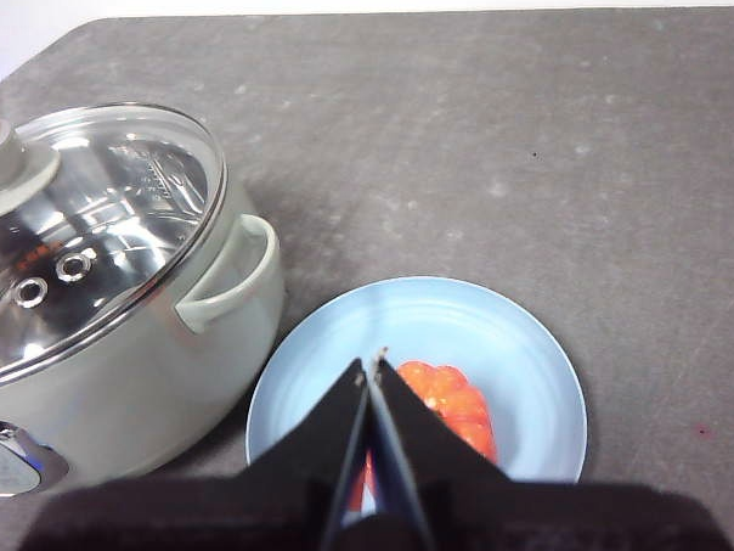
Looking at this photo, what's the depth of the pumpkin? Tell me briefly. The depth is 28.8 cm.
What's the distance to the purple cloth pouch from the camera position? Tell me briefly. There isn't a purple cloth pouch in this view.
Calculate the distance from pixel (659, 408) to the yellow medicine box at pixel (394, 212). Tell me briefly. There isn't a yellow medicine box in this view.
